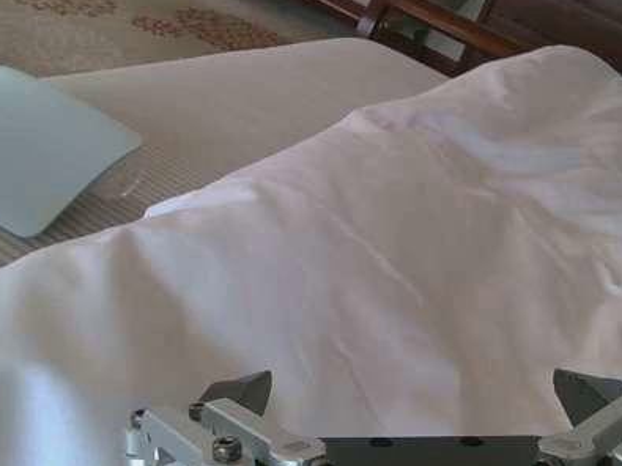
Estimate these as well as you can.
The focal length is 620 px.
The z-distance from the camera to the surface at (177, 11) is 2687mm.
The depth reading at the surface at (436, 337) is 310mm.
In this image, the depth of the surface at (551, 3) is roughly 2728mm.
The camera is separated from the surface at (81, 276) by 239mm.
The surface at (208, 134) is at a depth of 835mm.
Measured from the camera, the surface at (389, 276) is 322mm away.
